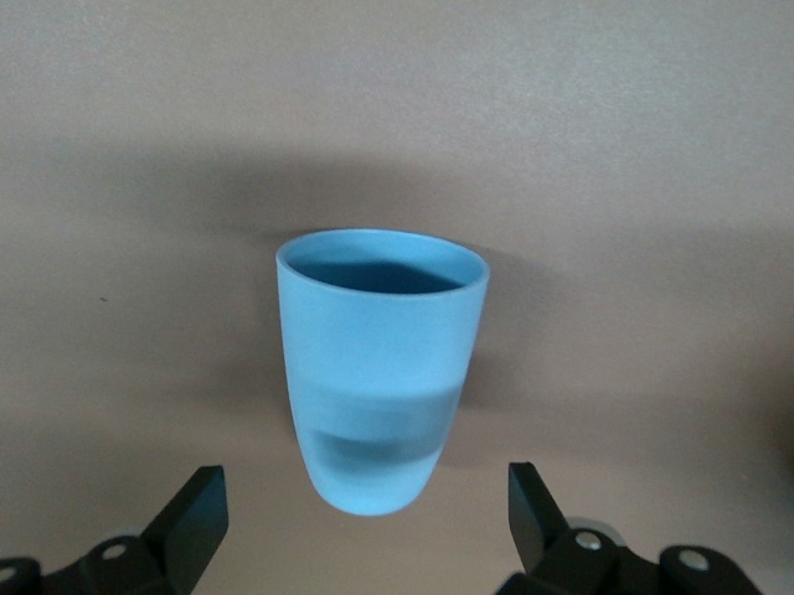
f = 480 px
The Euclidean distance from the gripper fingertips to the small light-blue tapered plastic cup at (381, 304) is 6cm.
